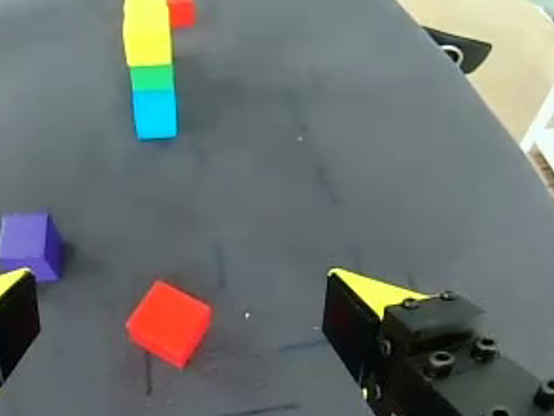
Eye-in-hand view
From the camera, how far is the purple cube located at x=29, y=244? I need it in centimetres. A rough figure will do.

19cm

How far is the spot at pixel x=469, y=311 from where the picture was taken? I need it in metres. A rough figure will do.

0.08m

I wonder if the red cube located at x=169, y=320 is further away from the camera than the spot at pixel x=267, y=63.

no

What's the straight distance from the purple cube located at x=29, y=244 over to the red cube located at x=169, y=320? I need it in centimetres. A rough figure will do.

9cm

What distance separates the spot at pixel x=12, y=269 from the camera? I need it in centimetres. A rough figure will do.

19cm

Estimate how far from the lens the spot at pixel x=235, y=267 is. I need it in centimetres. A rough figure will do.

23cm

